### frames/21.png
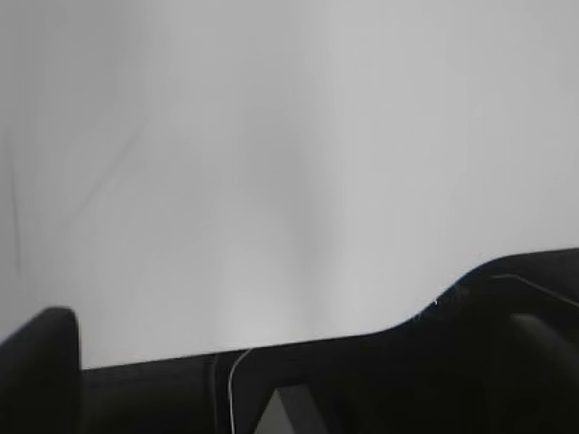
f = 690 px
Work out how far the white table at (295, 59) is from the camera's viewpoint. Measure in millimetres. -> roughly 276mm
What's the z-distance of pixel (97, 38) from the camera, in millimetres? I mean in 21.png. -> roughly 274mm
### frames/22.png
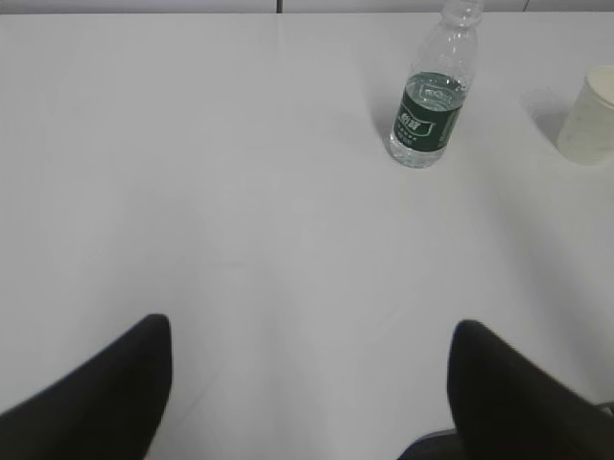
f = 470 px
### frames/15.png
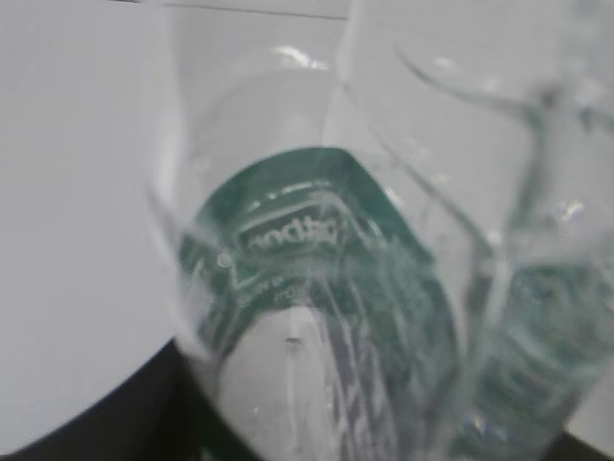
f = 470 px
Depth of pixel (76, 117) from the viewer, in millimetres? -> roughly 280mm
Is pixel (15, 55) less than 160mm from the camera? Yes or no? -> no
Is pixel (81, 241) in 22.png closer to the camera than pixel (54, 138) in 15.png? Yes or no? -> no
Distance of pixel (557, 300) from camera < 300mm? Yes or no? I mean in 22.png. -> no
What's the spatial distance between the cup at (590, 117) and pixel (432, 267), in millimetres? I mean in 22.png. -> roughly 236mm
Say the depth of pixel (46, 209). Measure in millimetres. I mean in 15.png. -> roughly 249mm
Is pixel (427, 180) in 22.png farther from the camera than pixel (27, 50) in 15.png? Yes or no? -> yes
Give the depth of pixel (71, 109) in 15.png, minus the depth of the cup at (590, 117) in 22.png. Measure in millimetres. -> -200mm
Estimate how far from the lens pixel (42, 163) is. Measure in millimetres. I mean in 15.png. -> roughly 263mm
